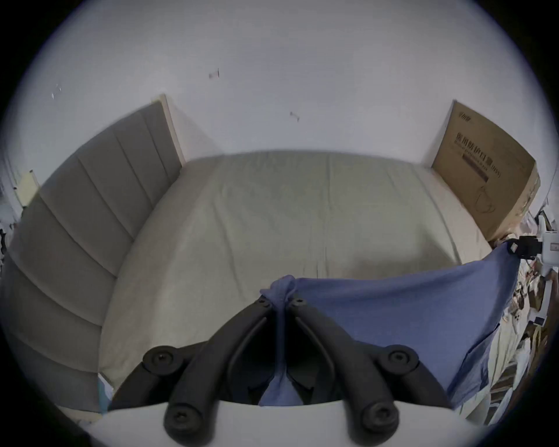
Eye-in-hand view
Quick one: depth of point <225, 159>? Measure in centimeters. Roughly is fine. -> Around 72 cm
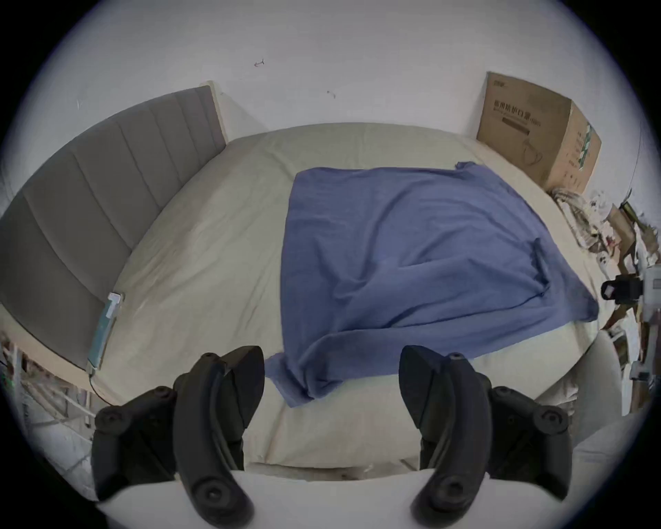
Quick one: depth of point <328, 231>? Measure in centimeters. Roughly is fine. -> Around 31 cm
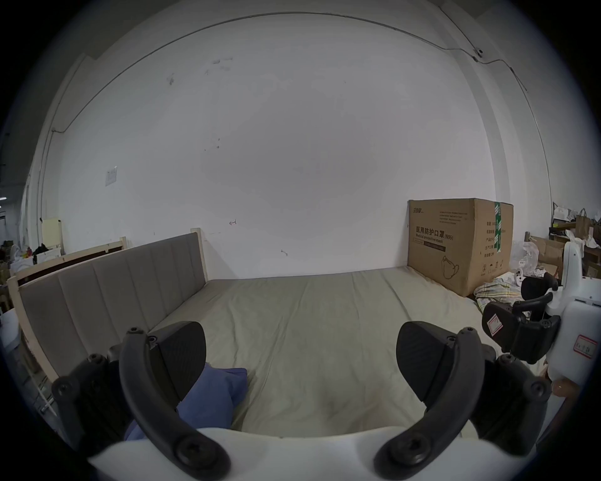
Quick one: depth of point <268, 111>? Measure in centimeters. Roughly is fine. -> Around 101 cm
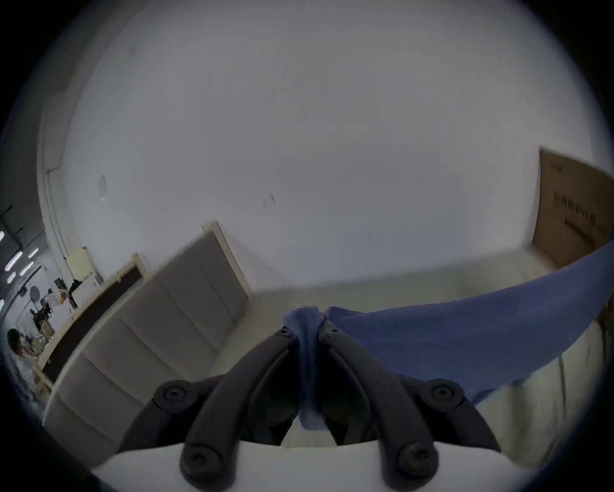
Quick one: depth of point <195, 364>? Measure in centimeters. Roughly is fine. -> Around 45 cm
